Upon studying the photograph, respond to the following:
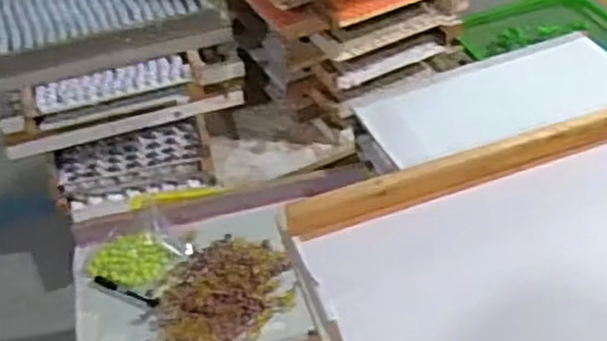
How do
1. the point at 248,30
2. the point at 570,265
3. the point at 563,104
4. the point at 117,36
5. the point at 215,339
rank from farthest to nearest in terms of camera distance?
the point at 248,30, the point at 117,36, the point at 563,104, the point at 215,339, the point at 570,265

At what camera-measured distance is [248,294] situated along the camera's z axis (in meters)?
1.178

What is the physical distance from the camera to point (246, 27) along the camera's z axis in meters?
1.880

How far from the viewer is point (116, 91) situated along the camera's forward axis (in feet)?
5.152

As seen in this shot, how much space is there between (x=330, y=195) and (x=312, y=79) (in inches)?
37.42

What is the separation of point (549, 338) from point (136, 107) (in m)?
1.149

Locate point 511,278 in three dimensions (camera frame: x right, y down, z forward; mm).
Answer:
(240, 124, 777)

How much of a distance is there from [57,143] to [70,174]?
0.345 ft

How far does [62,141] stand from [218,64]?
1.315 feet

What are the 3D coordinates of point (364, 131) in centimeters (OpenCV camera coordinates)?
(12.1, -7.5, 134.6)

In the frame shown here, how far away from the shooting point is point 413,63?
1.811 m

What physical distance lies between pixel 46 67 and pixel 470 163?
39.21 inches

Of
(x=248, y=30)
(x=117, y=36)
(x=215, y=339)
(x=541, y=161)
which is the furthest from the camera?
(x=248, y=30)

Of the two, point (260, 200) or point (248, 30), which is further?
point (248, 30)

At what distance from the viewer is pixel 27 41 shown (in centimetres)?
152.1

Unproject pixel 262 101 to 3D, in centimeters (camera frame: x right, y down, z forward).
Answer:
(-10.7, -18.7, 193.6)

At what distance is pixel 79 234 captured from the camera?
1291 millimetres

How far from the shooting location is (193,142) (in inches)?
68.25

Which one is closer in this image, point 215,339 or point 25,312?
point 215,339

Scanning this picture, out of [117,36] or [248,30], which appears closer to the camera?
[117,36]

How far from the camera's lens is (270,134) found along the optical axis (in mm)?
1857

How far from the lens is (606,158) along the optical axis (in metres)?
0.896

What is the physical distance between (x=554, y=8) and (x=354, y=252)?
175.7 centimetres
